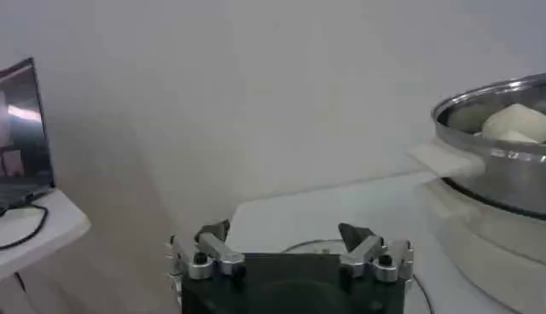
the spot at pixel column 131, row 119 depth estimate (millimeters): 741
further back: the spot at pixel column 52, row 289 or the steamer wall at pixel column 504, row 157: spot at pixel column 52, row 289
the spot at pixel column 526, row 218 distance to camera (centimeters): 26
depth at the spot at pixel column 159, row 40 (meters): 0.66
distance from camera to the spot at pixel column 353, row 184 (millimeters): 703
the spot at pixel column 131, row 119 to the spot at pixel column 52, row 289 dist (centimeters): 78
